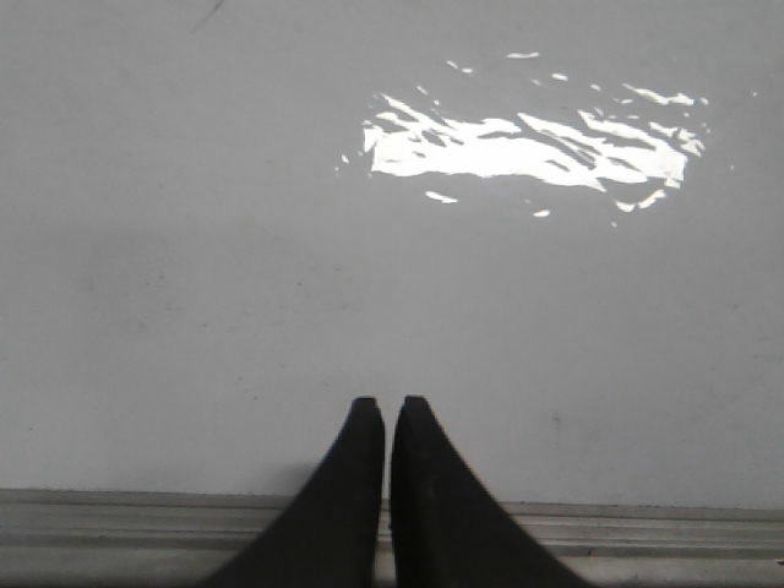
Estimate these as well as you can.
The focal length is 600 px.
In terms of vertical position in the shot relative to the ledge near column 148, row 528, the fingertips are further up.
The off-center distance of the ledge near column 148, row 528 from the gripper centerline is 0.054 m left.
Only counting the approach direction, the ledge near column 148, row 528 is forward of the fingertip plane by 0.010 m.
